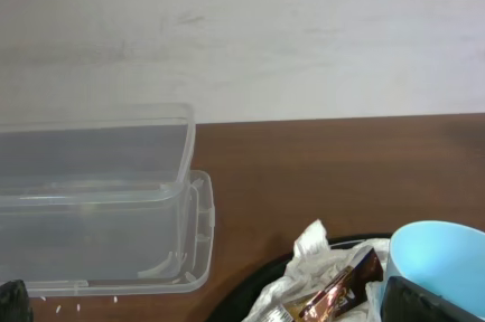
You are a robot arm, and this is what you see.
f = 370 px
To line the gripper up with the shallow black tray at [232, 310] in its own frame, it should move 1.8 centimeters to the right and 14.6 centimeters down.
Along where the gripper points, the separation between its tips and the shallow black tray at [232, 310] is 13.1 centimeters.
